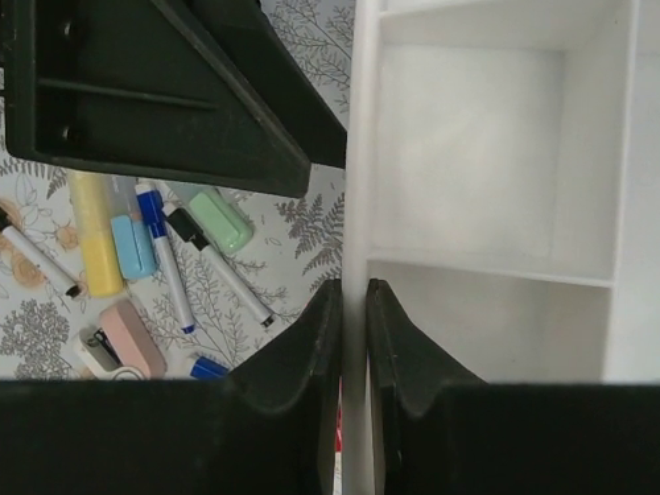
- Quick one: lateral offset from the jaws to the white divided tray at (566,152)?
- Right by 0.056 metres
- can u tell if the small pink stapler at (120,324) is left or right of gripper
- Left
